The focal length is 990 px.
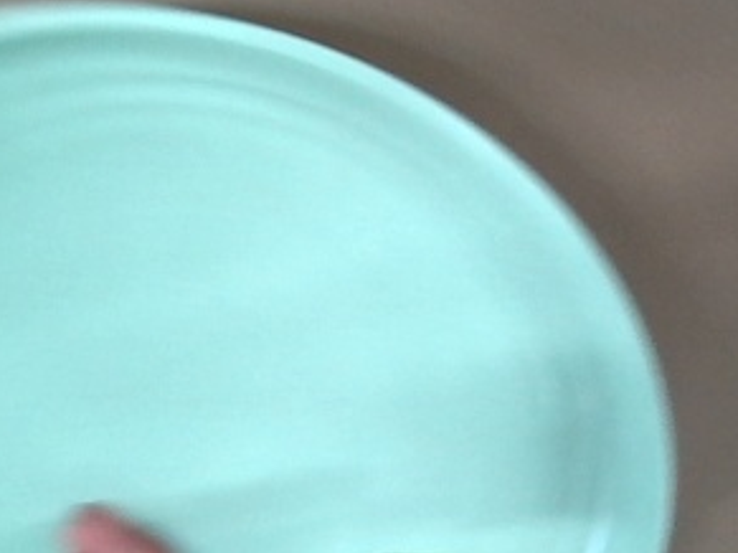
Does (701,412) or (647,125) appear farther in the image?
(701,412)

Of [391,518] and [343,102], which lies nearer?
[343,102]

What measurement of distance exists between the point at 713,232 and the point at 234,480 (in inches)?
4.46

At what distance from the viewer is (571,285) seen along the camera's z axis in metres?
0.176

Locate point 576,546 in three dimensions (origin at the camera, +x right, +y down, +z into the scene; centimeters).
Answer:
(4.5, 5.8, 20.5)

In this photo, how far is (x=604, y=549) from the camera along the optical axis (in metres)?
0.201

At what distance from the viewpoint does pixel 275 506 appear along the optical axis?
0.216 m

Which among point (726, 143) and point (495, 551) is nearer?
point (726, 143)

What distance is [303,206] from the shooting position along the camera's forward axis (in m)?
0.188

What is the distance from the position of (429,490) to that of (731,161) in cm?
9.3

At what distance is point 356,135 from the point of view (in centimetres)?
17.5

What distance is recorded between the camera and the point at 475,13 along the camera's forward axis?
7.02 inches

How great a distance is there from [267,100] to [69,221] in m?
0.047

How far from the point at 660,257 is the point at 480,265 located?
1.51 inches

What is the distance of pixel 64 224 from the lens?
19.2 cm

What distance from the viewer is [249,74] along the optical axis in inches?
6.65

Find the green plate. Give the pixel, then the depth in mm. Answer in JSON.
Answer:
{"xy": [120, 292], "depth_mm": 198}

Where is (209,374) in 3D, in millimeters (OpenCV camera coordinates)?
(-32, 20, 204)
